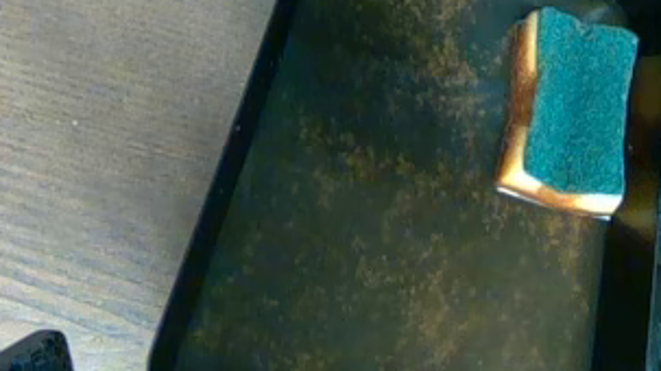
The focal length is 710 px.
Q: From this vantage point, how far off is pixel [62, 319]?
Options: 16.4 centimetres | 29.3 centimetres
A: 29.3 centimetres
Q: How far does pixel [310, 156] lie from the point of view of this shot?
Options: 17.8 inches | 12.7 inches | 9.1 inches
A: 12.7 inches
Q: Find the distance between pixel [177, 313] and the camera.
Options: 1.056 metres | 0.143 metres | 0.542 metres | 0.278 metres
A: 0.278 metres
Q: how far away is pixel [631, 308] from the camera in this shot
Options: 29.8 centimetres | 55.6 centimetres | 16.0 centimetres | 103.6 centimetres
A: 29.8 centimetres
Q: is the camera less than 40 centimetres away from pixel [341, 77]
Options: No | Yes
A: Yes
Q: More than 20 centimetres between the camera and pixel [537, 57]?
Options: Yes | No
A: Yes
